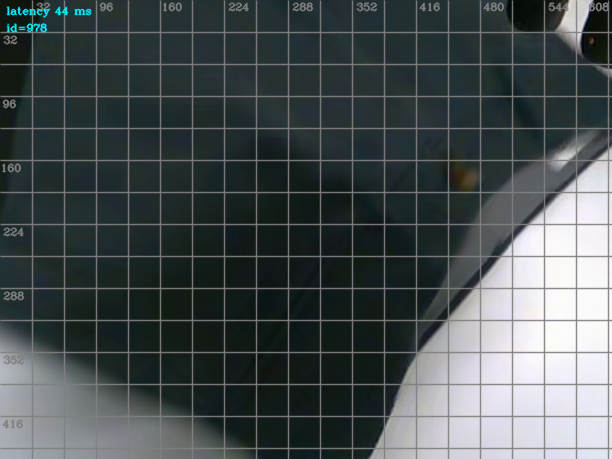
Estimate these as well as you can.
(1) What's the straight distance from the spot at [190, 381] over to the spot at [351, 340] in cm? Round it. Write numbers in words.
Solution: Six centimetres.
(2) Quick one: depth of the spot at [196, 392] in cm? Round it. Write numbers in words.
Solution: Twenty centimetres.
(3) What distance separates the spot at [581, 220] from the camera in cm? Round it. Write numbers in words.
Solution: Thirty-five centimetres.
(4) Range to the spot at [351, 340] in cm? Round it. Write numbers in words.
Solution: Twenty-three centimetres.
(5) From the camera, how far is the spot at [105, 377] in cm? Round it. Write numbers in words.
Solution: Eighteen centimetres.
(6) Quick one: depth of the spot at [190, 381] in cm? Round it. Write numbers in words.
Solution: Twenty centimetres.
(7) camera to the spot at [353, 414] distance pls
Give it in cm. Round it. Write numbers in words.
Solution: Twenty-one centimetres.
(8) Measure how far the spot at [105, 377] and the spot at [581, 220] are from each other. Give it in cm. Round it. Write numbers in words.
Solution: Twenty-seven centimetres.
